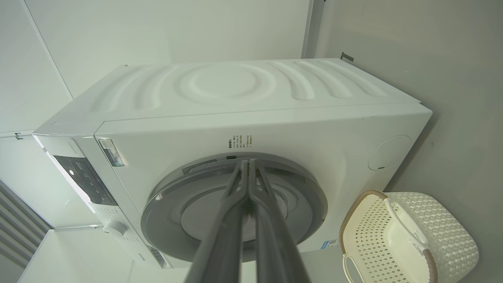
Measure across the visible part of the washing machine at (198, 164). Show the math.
Physical size ≈ 76.1 cm
Opposite edges: (60, 170), (404, 157)
Size in pixels = √((404 − 60)² + (170 − 157)²) = 344 px
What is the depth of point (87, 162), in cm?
35.8
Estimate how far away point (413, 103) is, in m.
0.45
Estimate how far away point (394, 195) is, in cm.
43.1
